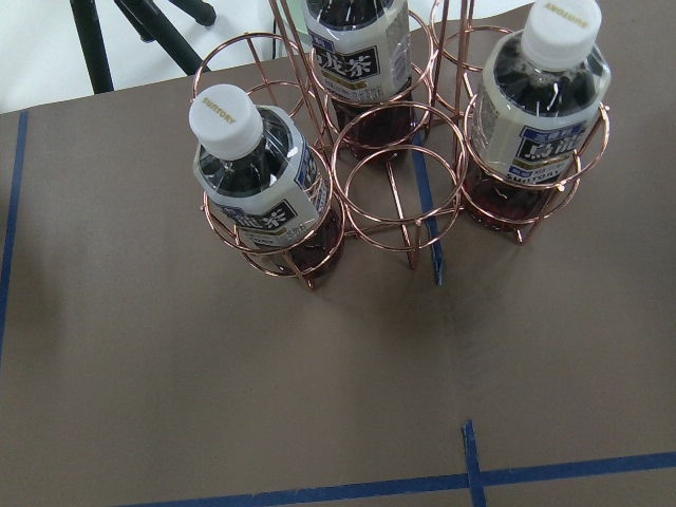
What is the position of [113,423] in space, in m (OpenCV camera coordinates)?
(-0.187, 0.139, 0.408)

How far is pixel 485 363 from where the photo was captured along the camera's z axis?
37.7cm

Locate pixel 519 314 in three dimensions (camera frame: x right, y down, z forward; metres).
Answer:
(0.141, 0.045, 0.385)

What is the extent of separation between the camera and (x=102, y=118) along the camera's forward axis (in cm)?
50.4

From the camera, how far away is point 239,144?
226 mm

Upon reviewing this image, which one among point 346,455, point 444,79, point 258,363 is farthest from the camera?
point 444,79

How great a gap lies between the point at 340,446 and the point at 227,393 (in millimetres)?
101

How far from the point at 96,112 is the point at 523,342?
1.528 feet

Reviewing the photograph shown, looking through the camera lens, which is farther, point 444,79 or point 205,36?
point 205,36

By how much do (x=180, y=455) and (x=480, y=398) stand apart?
9.44 inches

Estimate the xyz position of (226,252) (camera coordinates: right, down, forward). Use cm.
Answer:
(-10.0, -0.3, 43.8)

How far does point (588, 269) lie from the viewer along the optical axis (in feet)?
1.268

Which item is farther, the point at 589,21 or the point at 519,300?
the point at 519,300

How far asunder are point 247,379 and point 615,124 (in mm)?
378

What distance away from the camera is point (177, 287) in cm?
43.5

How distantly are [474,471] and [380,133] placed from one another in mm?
262

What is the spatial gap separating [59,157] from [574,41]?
0.479m

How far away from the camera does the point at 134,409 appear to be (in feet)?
1.340

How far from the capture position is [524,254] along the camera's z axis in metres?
0.398

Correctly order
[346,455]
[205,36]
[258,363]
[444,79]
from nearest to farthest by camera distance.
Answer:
1. [346,455]
2. [258,363]
3. [444,79]
4. [205,36]

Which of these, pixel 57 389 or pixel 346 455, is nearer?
pixel 346 455

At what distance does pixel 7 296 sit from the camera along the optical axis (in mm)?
459

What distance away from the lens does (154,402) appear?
0.408 metres
